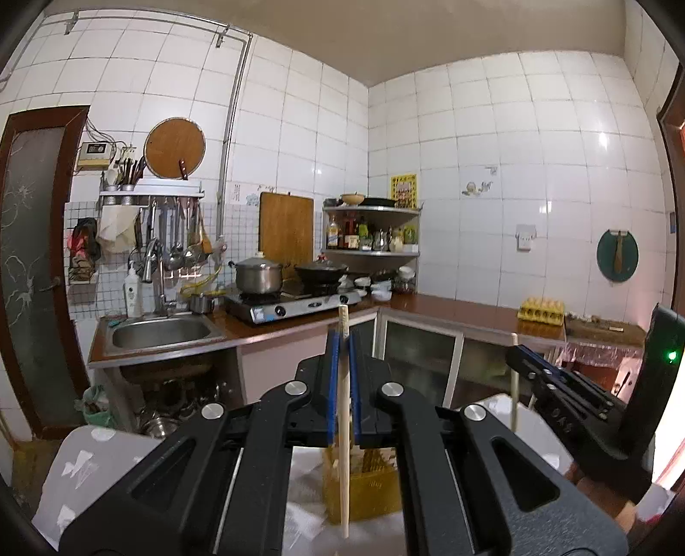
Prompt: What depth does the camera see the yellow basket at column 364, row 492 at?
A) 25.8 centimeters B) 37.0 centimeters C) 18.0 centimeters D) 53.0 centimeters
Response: A) 25.8 centimeters

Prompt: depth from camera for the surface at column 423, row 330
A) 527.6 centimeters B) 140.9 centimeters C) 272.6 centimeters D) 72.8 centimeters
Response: B) 140.9 centimeters

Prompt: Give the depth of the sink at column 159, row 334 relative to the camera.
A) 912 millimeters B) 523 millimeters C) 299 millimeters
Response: A) 912 millimeters

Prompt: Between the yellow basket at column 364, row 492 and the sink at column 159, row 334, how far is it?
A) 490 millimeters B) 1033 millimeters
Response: B) 1033 millimeters

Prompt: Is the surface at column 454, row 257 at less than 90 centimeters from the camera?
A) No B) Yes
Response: A) No

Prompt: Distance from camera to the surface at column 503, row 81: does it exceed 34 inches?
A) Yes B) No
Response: A) Yes

